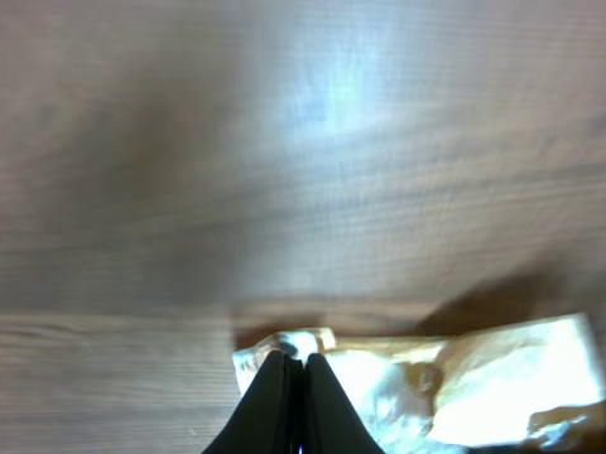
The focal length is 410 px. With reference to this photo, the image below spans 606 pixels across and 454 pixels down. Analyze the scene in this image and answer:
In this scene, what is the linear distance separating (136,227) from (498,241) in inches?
9.11

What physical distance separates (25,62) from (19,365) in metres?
0.183

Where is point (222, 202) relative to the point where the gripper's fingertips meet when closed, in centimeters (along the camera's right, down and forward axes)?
(-4.6, -4.9, 15.1)

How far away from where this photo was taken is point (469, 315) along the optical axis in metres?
0.285

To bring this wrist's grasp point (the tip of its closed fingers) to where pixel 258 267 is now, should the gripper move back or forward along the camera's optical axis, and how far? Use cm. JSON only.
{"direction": "forward", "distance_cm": 16.3}

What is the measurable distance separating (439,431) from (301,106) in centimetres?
20.8

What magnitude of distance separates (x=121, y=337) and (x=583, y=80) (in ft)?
1.089

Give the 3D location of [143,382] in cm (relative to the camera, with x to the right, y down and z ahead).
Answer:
(-10.6, 10.3, 26.7)

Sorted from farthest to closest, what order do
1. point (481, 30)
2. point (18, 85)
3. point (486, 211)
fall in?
point (486, 211) > point (481, 30) > point (18, 85)

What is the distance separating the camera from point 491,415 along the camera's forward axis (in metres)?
0.240

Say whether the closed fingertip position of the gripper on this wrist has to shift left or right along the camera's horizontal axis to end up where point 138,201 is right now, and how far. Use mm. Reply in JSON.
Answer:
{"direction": "left", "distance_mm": 94}

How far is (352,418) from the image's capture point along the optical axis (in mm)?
64

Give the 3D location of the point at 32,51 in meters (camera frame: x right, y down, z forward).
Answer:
(-0.144, -0.094, 0.214)

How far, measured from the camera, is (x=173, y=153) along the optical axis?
0.235m

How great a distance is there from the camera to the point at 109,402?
26.8 cm

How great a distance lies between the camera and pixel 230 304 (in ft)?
0.859

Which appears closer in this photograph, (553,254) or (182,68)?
(182,68)

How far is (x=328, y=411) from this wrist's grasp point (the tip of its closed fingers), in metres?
0.031

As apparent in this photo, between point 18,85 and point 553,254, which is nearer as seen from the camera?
point 18,85

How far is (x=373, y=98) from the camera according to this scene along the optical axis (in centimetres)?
24.2

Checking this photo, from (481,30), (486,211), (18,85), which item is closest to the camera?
(18,85)

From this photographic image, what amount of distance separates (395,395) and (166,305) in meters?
0.153

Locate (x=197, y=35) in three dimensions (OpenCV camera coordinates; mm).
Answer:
(-58, -105, 222)

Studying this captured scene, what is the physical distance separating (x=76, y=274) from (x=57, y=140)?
0.261 ft

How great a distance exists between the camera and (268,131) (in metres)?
0.239

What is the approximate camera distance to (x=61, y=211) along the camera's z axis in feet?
0.771
